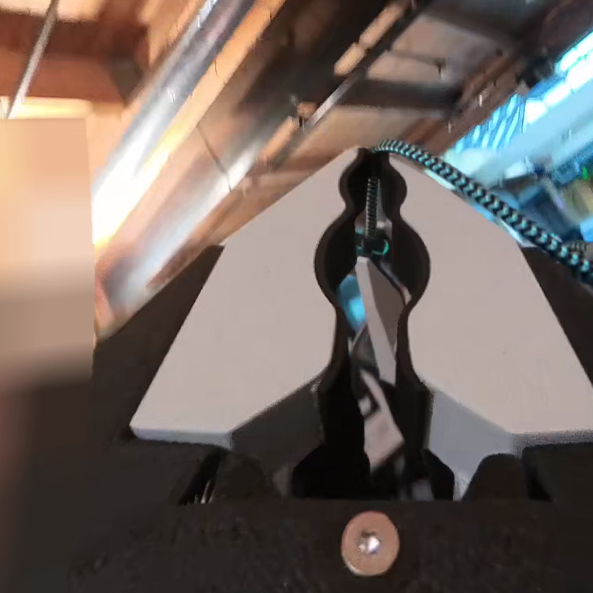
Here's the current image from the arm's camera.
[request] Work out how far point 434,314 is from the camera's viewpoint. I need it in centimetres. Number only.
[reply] 8
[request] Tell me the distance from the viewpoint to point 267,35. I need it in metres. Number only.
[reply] 2.68
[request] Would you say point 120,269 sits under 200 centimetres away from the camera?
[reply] no
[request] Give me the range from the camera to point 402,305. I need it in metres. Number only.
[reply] 0.19
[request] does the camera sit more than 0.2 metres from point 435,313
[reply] no
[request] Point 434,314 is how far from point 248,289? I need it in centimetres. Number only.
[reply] 3
